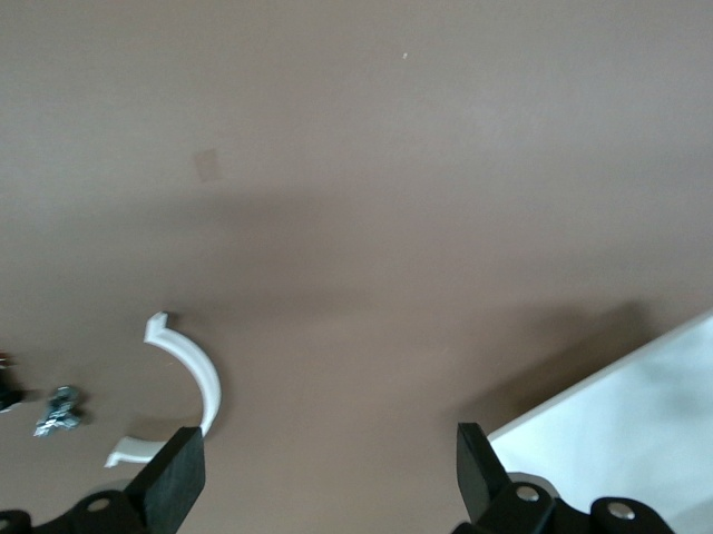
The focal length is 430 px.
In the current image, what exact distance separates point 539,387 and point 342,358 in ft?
0.754

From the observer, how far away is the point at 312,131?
0.420 meters

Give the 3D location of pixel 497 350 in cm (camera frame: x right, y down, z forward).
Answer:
(15.4, 8.9, 48.2)

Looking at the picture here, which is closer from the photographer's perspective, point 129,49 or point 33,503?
point 129,49

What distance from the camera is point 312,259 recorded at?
0.453 m

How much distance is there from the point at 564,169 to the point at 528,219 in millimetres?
59

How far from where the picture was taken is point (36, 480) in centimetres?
52.2

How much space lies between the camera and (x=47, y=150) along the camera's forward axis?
0.422m

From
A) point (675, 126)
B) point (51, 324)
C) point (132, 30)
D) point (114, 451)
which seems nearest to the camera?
point (132, 30)

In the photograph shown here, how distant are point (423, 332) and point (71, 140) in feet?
1.336

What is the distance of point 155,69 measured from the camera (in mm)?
403

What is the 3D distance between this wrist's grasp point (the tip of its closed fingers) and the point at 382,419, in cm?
36.0

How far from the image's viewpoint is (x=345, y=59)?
0.403 m

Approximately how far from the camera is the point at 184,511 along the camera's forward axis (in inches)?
5.24

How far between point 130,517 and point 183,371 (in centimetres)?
42.0

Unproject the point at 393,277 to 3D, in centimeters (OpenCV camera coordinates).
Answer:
(3.6, 0.6, 45.9)

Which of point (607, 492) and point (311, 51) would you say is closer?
point (311, 51)

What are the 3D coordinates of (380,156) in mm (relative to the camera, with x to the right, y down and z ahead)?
(20, -114, 426)

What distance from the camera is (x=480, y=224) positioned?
44.5cm

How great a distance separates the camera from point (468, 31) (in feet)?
1.303

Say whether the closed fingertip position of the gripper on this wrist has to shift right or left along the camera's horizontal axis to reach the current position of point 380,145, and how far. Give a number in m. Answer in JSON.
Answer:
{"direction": "right", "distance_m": 0.030}

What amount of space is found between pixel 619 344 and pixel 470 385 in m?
0.173

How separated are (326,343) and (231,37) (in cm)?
31.9

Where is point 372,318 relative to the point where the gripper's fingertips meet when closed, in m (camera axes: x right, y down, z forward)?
(0.024, -0.011, 0.307)

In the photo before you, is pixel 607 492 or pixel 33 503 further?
pixel 33 503

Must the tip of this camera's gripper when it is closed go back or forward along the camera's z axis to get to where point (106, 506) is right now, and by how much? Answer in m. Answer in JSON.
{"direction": "back", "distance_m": 0.062}

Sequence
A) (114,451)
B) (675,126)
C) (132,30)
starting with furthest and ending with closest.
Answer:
(114,451), (675,126), (132,30)
